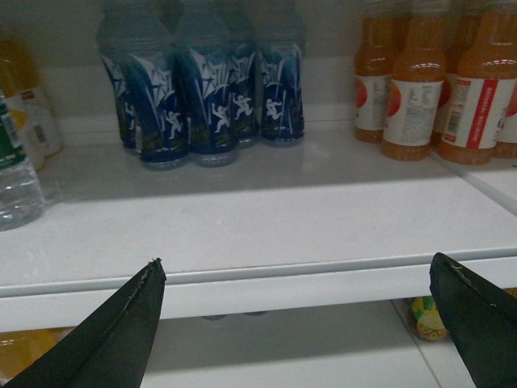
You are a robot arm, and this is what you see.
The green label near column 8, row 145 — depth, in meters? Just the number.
0.296
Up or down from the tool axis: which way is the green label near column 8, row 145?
down
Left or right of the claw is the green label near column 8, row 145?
left
